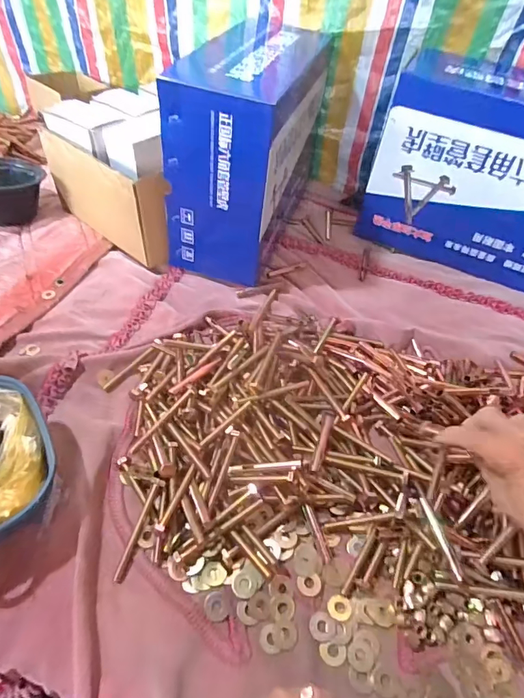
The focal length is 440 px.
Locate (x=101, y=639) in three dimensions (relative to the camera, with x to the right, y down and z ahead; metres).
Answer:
(-0.150, 0.271, 0.405)

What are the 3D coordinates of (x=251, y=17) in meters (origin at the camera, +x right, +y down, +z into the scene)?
(-0.020, -0.625, 0.826)

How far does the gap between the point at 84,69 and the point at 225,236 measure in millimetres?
670

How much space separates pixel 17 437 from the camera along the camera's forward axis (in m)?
0.460

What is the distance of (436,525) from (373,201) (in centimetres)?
59.1

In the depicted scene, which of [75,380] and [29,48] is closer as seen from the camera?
[75,380]

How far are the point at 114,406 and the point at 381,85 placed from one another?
769 mm

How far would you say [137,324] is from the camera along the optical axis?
0.673m

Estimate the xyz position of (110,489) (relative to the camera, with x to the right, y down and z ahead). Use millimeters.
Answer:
(-171, 158, 490)

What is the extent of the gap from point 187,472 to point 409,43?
0.811 meters

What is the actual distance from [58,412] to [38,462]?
0.345 ft

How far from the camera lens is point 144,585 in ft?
1.418

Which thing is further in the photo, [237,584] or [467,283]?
[467,283]

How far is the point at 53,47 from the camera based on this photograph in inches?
39.93

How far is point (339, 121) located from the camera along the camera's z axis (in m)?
0.902

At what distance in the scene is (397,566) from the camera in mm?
462

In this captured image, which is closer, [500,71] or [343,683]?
[343,683]

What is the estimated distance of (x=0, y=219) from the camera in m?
0.919

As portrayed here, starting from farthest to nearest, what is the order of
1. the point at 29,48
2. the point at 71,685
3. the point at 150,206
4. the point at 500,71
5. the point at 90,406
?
1. the point at 29,48
2. the point at 500,71
3. the point at 150,206
4. the point at 90,406
5. the point at 71,685

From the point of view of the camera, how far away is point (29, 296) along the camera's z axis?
69.0 centimetres

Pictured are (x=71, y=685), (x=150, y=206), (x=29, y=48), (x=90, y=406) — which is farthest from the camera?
(x=29, y=48)

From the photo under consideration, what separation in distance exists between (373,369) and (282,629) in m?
0.355

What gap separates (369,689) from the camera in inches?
15.42
